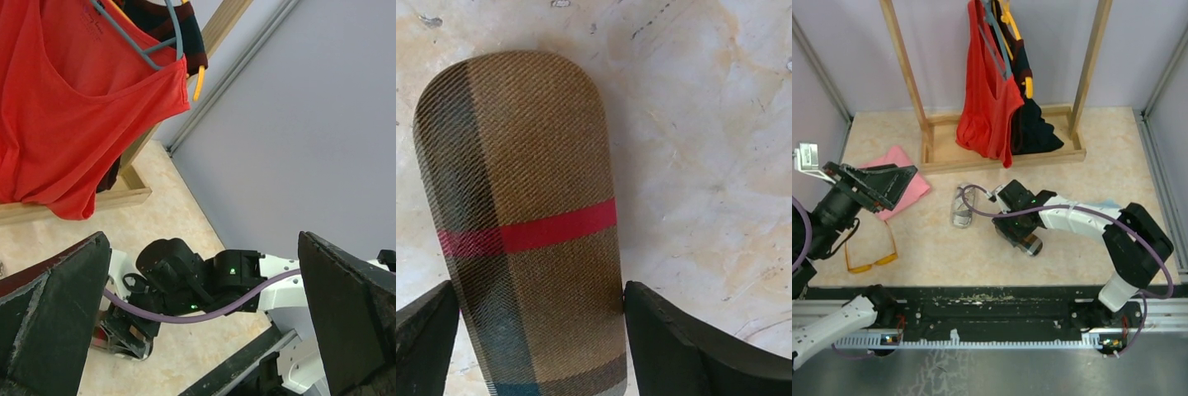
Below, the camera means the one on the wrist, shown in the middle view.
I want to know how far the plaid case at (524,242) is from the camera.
125 mm.
